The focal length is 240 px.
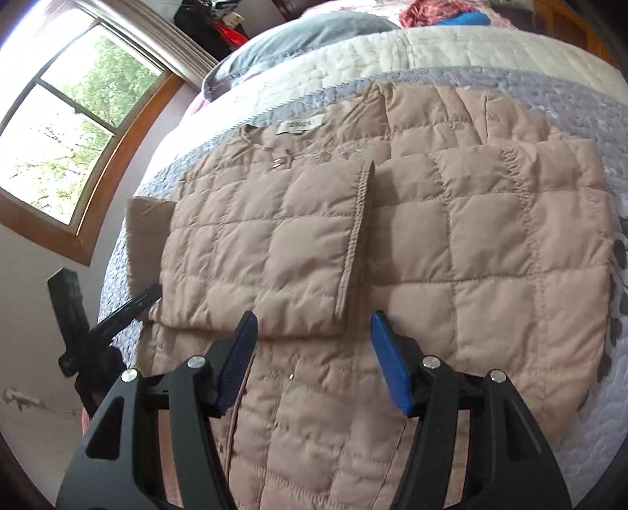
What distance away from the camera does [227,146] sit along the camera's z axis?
276 millimetres

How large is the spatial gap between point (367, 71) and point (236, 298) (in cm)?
30.9

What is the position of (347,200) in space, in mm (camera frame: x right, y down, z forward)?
(22, -37, 153)

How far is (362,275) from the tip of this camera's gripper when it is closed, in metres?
0.041

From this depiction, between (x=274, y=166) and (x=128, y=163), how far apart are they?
4.828ft

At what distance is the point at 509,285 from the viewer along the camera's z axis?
0.334 feet

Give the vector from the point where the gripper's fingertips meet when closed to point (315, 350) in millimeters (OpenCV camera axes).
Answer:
(-1, 24, 20)

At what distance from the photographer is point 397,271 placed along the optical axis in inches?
5.44

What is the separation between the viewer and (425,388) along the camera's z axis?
66 millimetres

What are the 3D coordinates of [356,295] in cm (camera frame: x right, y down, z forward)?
(2.5, 2.3, 14.4)

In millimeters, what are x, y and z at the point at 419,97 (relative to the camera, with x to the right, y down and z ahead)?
(92, -140, 162)

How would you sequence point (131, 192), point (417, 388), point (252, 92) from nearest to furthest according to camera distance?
point (417, 388) → point (252, 92) → point (131, 192)

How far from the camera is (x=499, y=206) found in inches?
4.40

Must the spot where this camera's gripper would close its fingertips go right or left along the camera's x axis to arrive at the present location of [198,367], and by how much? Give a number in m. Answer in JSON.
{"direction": "left", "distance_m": 0.041}

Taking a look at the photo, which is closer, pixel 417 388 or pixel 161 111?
pixel 417 388

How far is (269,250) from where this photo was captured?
17.6 cm

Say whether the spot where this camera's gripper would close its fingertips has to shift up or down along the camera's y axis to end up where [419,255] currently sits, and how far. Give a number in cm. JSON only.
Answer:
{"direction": "up", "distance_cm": 3.8}

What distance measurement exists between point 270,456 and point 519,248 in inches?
8.59

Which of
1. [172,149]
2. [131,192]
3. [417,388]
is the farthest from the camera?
[131,192]

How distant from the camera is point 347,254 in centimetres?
13.9

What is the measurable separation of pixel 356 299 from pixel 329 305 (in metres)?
0.018

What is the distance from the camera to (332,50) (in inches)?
12.30

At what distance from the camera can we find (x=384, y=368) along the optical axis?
9.1 centimetres

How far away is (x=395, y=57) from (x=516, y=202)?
0.875ft

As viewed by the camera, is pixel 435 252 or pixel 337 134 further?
pixel 337 134

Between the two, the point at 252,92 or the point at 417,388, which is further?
the point at 252,92

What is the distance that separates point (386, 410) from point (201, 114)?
0.708 metres
